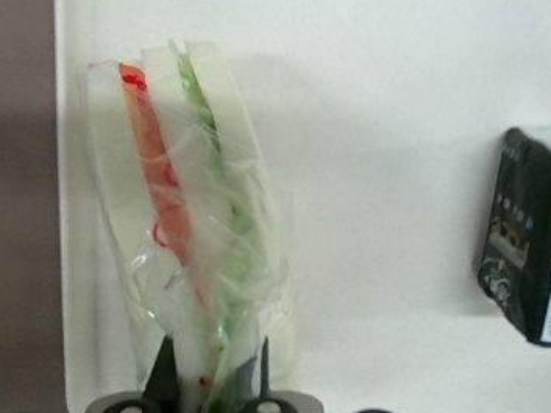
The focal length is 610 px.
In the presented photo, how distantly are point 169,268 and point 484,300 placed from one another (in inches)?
7.08

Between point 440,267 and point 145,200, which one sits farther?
point 440,267

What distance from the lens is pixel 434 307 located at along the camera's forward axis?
0.28m

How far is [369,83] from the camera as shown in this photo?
0.24 metres

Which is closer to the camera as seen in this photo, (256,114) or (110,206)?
(110,206)

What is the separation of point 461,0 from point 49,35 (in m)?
0.17

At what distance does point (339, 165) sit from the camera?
256 millimetres

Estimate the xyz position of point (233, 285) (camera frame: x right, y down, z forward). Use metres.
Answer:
(-0.010, 0.019, 0.145)

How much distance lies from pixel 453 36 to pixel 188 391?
176mm

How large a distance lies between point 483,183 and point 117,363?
7.22 inches

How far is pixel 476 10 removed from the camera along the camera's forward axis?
0.772 ft

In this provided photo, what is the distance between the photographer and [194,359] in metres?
0.14

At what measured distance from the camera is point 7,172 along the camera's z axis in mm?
259

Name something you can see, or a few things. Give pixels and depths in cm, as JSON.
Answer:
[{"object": "tray", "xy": [412, 16], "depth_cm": 23.6}, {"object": "sandwich", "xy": [188, 203], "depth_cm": 15.3}]

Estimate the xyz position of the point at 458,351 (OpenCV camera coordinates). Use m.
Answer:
(0.086, 0.068, 0.286)

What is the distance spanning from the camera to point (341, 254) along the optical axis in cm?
27.0

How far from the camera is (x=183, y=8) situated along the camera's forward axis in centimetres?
23.5

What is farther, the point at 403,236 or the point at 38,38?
the point at 403,236
